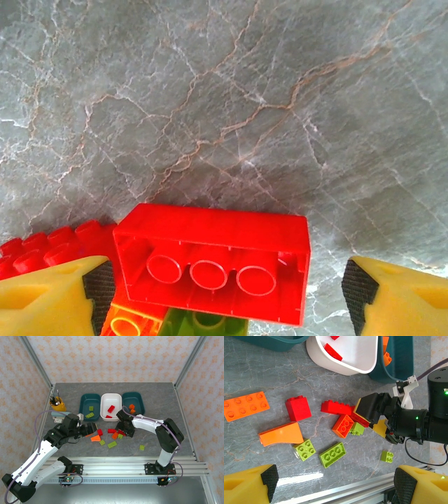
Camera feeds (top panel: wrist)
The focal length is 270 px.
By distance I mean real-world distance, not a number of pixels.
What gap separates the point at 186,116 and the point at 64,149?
5.5cm

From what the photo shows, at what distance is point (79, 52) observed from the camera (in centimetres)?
9.3

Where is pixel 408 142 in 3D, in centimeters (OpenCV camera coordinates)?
(5.6, -0.7, 8.3)

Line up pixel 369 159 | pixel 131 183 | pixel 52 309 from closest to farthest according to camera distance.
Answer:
pixel 52 309 < pixel 369 159 < pixel 131 183

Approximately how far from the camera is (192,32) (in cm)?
8.3

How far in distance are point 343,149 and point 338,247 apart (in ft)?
0.13

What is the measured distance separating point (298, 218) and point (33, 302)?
0.08 metres

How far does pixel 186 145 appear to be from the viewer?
0.10 meters

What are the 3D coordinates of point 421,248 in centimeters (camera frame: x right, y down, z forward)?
(6.8, 2.9, 9.5)

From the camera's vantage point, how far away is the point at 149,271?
0.10m

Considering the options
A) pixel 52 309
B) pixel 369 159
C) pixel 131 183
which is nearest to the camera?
pixel 52 309

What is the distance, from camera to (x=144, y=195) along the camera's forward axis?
11.1 centimetres

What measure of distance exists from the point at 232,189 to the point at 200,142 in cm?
2.1

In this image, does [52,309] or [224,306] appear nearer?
[52,309]

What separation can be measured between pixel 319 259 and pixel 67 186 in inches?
4.28

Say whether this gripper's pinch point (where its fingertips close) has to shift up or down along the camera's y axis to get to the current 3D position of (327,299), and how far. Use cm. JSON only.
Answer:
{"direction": "down", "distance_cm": 2.0}

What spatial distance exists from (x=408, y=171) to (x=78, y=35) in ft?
0.38

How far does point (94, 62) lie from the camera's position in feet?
0.31

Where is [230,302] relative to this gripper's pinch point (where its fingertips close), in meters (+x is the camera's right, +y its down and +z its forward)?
(0.001, 0.013, 0.003)

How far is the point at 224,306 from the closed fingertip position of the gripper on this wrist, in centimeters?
1.5

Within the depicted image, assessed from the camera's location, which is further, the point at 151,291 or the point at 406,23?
the point at 151,291

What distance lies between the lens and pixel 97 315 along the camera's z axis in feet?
0.27

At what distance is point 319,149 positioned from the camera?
8.9 centimetres

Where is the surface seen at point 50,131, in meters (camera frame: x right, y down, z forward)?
(-0.070, -0.013, 0.108)

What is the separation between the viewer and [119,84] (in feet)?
0.31

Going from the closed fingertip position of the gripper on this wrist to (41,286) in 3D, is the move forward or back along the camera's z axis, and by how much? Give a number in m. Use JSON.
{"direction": "back", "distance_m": 0.024}

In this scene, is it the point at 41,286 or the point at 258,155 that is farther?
the point at 258,155
